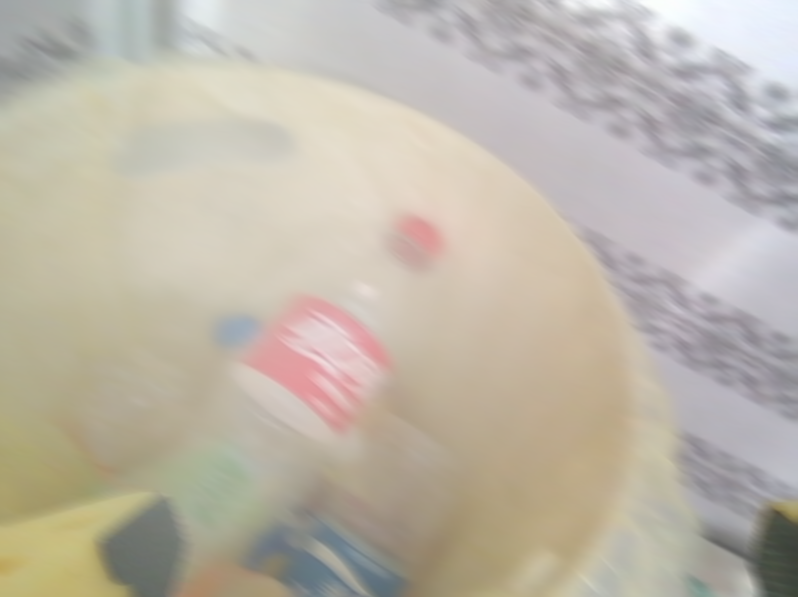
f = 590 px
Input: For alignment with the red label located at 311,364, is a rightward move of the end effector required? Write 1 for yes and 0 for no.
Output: 0
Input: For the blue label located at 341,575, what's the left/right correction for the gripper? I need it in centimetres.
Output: left: 7 centimetres
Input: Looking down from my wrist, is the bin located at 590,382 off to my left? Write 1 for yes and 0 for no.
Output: 0
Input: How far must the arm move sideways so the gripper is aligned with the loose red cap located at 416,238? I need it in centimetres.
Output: left: 3 centimetres
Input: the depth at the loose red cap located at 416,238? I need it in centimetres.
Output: 33 centimetres
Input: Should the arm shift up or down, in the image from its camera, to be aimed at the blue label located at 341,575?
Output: down
